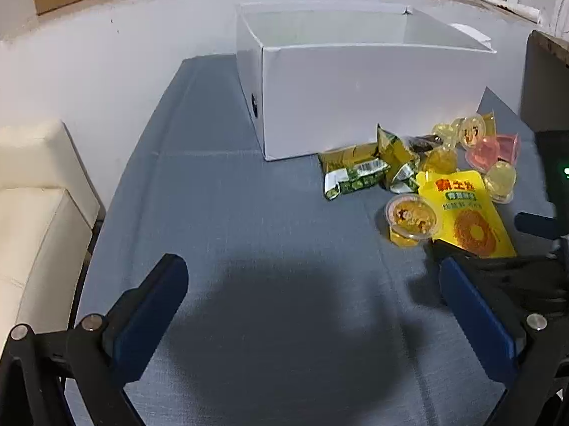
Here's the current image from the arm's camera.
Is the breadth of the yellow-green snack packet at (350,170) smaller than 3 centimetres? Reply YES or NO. NO.
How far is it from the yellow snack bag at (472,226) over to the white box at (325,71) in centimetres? Approx. 19 centimetres.
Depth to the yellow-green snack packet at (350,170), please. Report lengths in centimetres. Approx. 28 centimetres.
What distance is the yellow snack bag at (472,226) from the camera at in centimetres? Approx. 24 centimetres.
